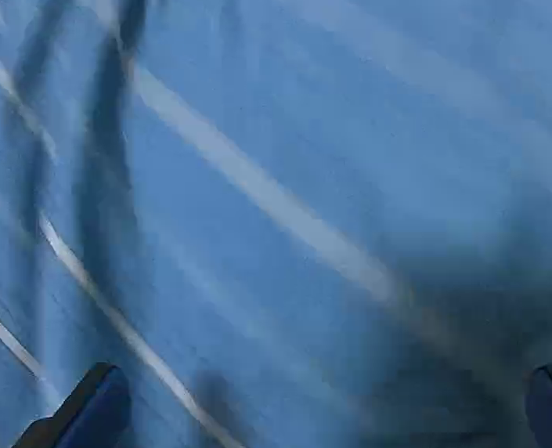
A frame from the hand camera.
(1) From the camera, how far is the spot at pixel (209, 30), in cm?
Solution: 17.9 centimetres.
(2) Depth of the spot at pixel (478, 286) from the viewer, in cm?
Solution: 13.2 centimetres.
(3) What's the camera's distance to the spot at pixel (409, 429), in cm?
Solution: 12.4 centimetres.
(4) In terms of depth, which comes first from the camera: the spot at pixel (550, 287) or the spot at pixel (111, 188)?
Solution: The spot at pixel (550, 287).
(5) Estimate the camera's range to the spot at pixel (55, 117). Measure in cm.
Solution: 18.6 centimetres.
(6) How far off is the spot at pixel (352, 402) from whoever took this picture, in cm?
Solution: 13.1 centimetres.
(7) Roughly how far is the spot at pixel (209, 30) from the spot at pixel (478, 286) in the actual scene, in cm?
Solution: 13.7 centimetres.
